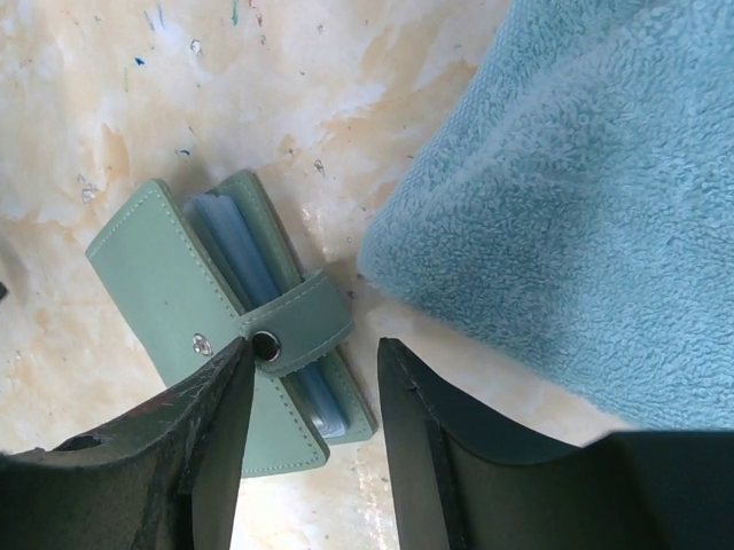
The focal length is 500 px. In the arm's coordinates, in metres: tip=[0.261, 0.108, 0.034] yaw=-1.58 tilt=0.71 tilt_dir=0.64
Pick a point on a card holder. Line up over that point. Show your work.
Card holder: pixel (179, 303)
Going straight down, the gripper lands at: (330, 335)
Error right in the picture ≈ -0.052 m
Error up in the picture ≈ 0.005 m
Picture right, in the arm's axes = (cos(yaw), sin(yaw)) = (cos(-1.58), sin(-1.58)) = (-0.009, -1.000)
Picture up, in the arm's axes = (-sin(yaw), cos(yaw)) = (1.000, -0.009)
Move = error right · picture right + error up · picture up = -0.052 · (-0.009, -1.000) + 0.005 · (1.000, -0.009) = (0.005, 0.052) m
New position = tip + move = (0.261, 0.108) + (0.005, 0.052) = (0.266, 0.160) m
Distance to move = √(0.005² + 0.052²) = 0.052 m
Lined up already (within 0.02 m)? 0.052 ≥ 0.02, so no
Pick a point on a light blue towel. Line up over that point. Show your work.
Light blue towel: pixel (595, 224)
Going straight down, the gripper lands at: (330, 335)
Error right in the picture ≈ 0.068 m
Error up in the picture ≈ 0.045 m
Picture right, in the arm's axes = (cos(yaw), sin(yaw)) = (cos(-1.58), sin(-1.58)) = (-0.009, -1.000)
Picture up, in the arm's axes = (-sin(yaw), cos(yaw)) = (1.000, -0.009)
Move = error right · picture right + error up · picture up = 0.068 · (-0.009, -1.000) + 0.045 · (1.000, -0.009) = (0.044, -0.068) m
New position = tip + move = (0.261, 0.108) + (0.044, -0.068) = (0.305, 0.040) m
Distance to move = √(0.044² + (-0.068)²) = 0.081 m
Lined up already (within 0.02 m)? 0.081 ≥ 0.02, so no
